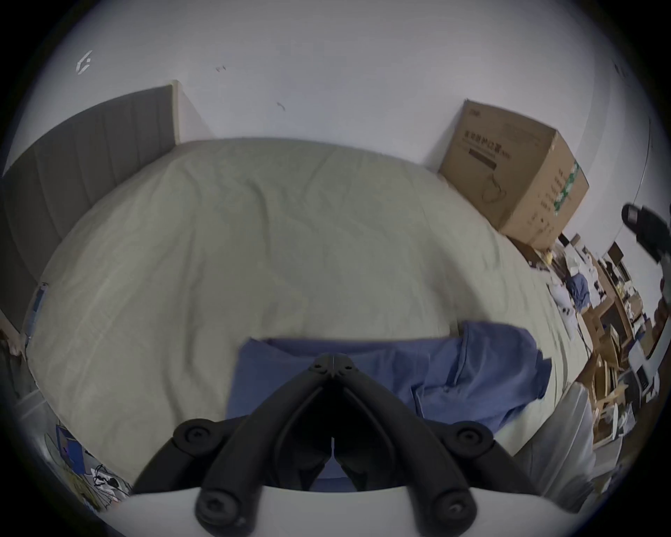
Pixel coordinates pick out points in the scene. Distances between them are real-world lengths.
As the crow flies, point [330, 172] to point [414, 285] is 42.9 centimeters.
As the crow flies, point [223, 294] to point [459, 210] is 73.6 centimeters.
Taking depth into account, point [221, 191] and point [368, 197] are 35.8 centimeters apart.
Point [330, 172] sits 55.3 centimeters from the camera.
The picture puts point [221, 191] at a depth of 38.6 centimeters.
